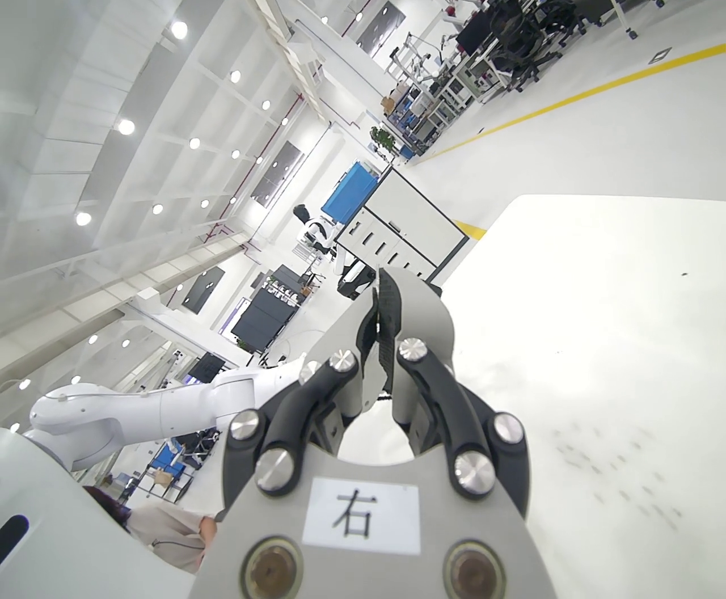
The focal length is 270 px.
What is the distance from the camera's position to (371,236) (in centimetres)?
232.4

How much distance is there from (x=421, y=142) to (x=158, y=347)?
7080mm

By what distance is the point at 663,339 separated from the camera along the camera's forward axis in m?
0.247

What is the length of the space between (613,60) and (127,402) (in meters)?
3.657

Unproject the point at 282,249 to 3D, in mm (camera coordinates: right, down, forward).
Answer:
(-2101, -916, 6642)

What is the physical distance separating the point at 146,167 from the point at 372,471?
17.134ft

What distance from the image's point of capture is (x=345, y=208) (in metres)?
2.442

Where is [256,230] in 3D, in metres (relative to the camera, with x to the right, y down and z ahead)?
(-2.757, -1.373, 6.591)

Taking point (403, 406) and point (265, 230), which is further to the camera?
point (265, 230)

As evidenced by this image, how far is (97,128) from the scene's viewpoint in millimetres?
2756

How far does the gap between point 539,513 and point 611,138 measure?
2.234 metres

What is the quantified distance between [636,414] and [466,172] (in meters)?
3.840

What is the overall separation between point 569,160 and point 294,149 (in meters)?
6.070

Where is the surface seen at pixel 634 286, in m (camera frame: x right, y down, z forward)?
(0.302, 0.001, 0.298)

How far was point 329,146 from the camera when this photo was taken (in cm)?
648.3

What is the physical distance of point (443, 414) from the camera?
69 mm

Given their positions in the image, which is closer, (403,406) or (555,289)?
(403,406)

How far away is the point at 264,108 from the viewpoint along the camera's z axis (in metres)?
5.509

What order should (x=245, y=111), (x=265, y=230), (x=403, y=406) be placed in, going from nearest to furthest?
1. (x=403, y=406)
2. (x=245, y=111)
3. (x=265, y=230)

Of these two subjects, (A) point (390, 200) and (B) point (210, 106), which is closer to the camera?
(A) point (390, 200)

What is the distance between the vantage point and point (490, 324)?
18.26 inches

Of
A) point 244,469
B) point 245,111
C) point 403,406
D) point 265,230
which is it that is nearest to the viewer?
point 244,469

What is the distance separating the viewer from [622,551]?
7.20 inches
